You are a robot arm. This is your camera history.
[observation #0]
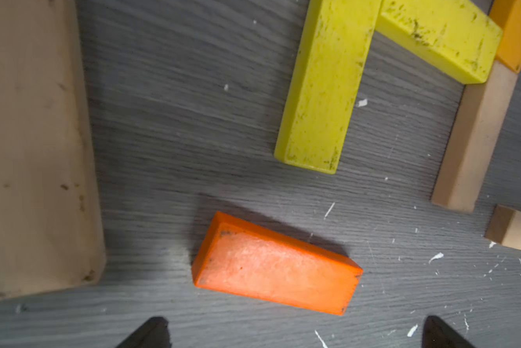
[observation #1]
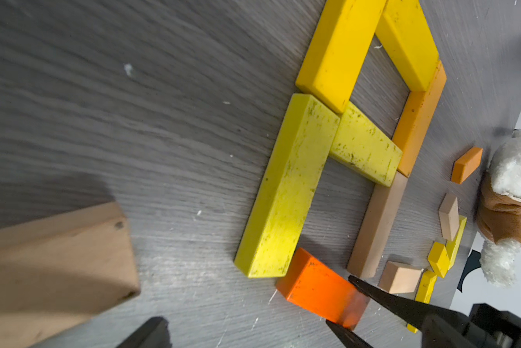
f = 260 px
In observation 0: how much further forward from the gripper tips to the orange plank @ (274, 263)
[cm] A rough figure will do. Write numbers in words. three centimetres
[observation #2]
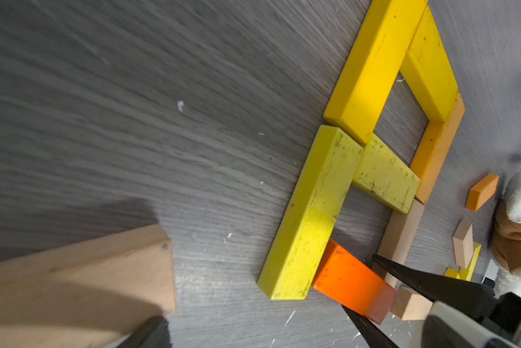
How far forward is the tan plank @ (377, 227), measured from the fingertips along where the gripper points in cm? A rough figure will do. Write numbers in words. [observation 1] eleven centimetres
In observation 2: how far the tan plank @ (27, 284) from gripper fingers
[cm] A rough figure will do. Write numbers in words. eight centimetres
